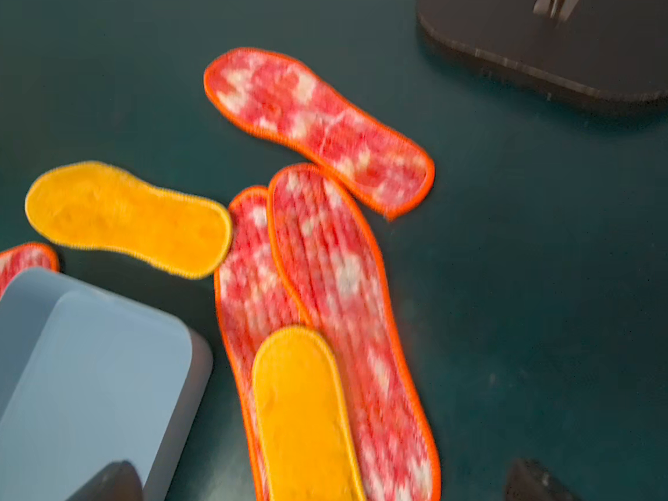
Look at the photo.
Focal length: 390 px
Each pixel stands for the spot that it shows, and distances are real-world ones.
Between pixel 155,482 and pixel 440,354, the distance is 20.3 centimetres.
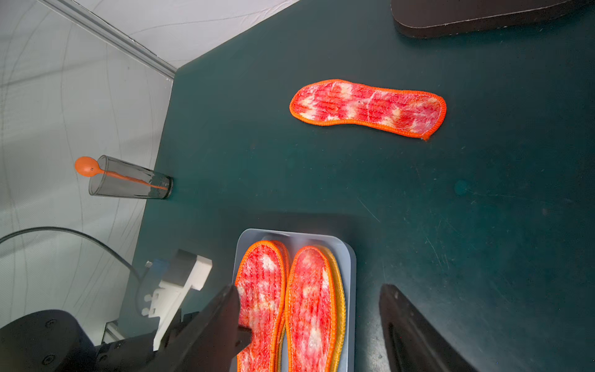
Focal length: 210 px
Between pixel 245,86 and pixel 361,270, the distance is 43.1 centimetres.
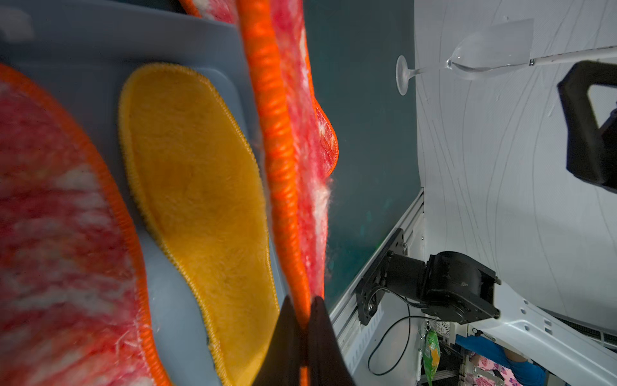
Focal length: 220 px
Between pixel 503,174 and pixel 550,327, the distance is 31.4 centimetres.
